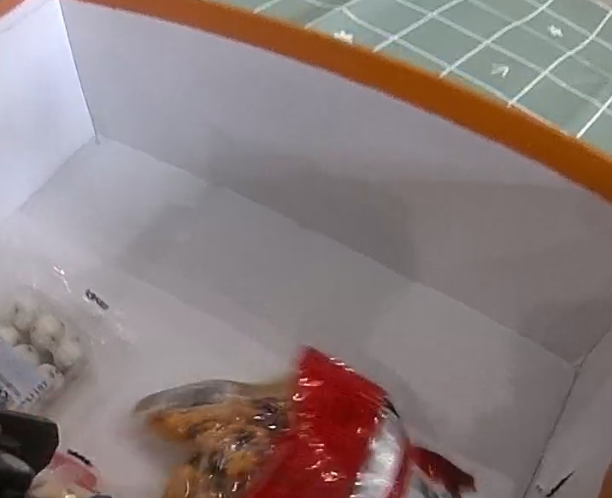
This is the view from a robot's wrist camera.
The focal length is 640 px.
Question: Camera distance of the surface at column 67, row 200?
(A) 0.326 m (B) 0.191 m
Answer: (A) 0.326 m

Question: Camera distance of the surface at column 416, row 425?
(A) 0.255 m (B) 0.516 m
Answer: (A) 0.255 m

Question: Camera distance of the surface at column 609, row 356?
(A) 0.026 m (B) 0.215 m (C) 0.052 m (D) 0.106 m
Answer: (B) 0.215 m

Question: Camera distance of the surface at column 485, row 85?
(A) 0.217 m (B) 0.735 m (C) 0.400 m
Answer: (C) 0.400 m

